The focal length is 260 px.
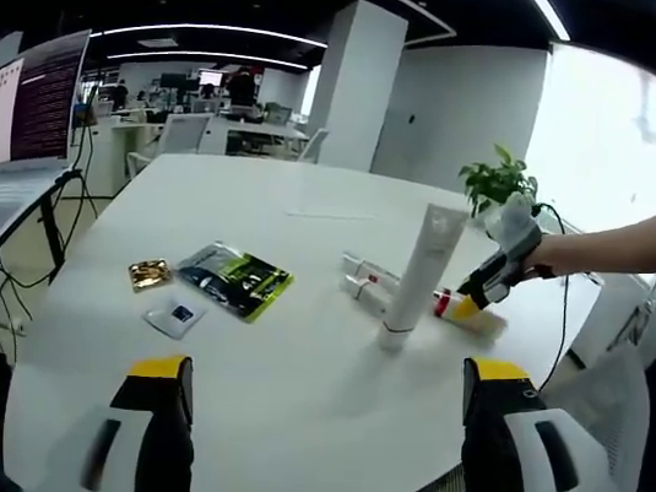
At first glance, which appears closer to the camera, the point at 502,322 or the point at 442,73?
the point at 502,322

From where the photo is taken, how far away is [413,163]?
338.7cm

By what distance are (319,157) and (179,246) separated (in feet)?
9.12

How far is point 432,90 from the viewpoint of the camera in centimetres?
296.4

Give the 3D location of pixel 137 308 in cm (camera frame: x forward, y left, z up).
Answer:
(25.7, 24.0, -7.9)

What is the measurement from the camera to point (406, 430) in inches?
8.22

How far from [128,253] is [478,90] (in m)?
3.44

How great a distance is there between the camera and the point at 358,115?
9.345 ft

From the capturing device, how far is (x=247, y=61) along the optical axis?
17.011 feet

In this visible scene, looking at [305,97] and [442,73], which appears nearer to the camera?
[442,73]

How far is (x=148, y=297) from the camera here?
279 millimetres

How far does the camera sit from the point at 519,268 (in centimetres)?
28.5

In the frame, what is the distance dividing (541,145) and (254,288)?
2.78m

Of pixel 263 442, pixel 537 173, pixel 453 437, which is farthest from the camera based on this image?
pixel 537 173

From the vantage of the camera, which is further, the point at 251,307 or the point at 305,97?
the point at 305,97

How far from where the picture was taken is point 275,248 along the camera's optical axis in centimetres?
46.3

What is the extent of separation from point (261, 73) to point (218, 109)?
121.40 inches

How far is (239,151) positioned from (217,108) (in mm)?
923

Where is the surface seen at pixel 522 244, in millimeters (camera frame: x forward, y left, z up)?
(275, -260, 1)

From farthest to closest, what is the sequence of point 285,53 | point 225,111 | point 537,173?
point 285,53 → point 225,111 → point 537,173

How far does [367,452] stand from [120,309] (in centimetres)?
32.4

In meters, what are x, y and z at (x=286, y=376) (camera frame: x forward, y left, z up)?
(0.246, 0.044, -0.136)

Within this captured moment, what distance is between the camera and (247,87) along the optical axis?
138.45 inches
